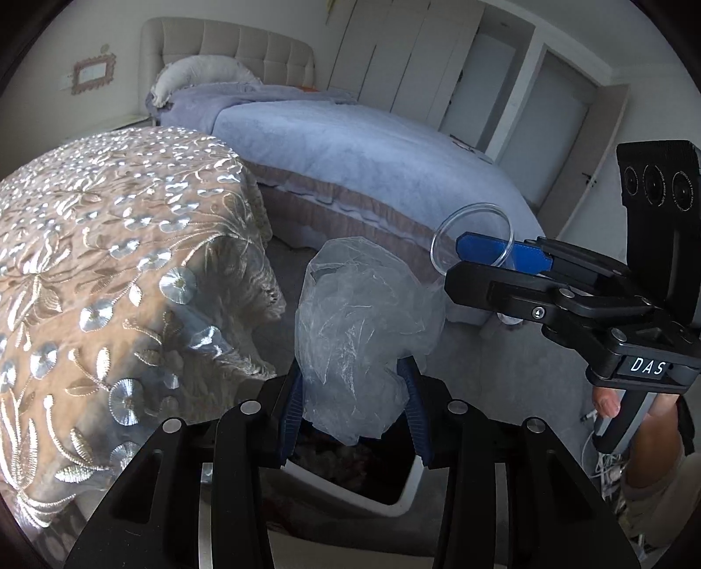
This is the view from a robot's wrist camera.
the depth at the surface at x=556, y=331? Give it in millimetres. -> Close to 79mm.
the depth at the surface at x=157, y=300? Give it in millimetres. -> Close to 117mm.
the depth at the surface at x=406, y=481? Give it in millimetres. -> Close to 307mm.
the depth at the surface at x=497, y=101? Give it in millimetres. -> Close to 2750mm.
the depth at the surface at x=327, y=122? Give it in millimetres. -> Close to 842mm.
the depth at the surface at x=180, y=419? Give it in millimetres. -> Close to 64mm.
